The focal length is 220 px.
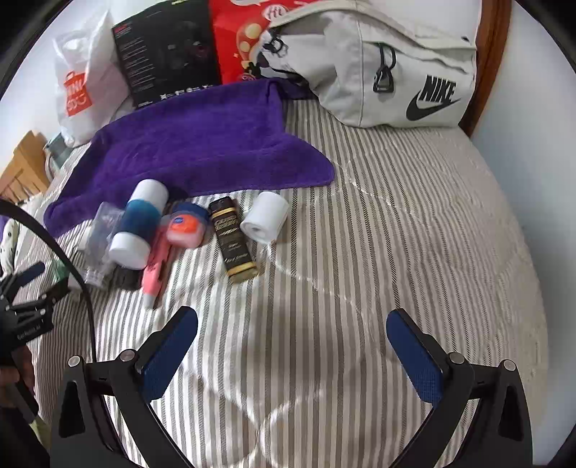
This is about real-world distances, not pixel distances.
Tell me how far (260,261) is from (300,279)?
0.034 m

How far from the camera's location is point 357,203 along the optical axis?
0.197 metres

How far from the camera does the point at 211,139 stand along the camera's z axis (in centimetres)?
24.4

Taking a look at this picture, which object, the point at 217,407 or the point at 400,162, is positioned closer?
the point at 217,407

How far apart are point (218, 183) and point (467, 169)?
33.4 centimetres

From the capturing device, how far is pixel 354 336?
0.142m

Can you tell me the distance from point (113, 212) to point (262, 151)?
15.6 cm

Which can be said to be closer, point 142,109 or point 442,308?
point 442,308

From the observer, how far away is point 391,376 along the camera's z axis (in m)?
0.126

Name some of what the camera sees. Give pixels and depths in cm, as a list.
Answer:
- blue-and-white bottle (138, 223): 14.7 cm
- grey Nike bag (378, 72): 18.4 cm
- dark brown bottle (232, 239): 16.9 cm
- small orange-lidded jar (185, 226): 16.6 cm
- white roll (264, 215): 16.2 cm

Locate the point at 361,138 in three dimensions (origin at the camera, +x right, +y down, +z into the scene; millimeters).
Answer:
(88, -137, 252)

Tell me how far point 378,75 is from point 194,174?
231mm

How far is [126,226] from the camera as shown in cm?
14.0

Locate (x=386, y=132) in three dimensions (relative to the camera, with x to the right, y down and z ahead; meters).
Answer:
(0.130, -0.158, 0.261)

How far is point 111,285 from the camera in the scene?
15.8 centimetres

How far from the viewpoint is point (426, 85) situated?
19.7cm

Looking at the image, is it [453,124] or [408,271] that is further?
[453,124]

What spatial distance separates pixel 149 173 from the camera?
0.564ft
